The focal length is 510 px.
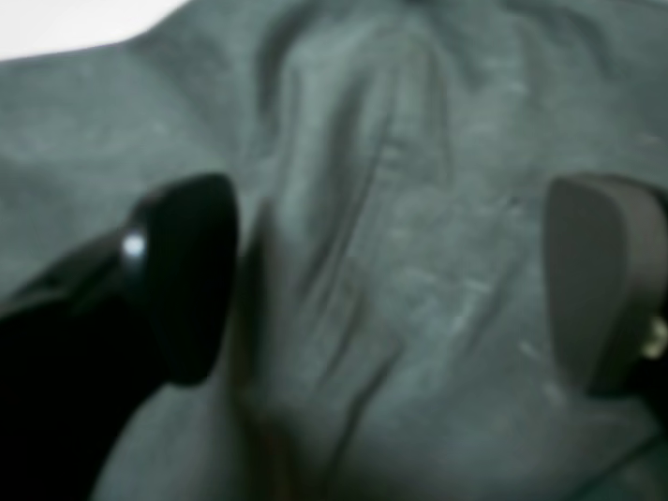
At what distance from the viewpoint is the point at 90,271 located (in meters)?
0.080

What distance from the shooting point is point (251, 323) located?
0.112 meters

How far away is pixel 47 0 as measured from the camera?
151 mm

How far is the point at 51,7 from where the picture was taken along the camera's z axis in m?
0.150

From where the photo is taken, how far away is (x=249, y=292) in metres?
0.112
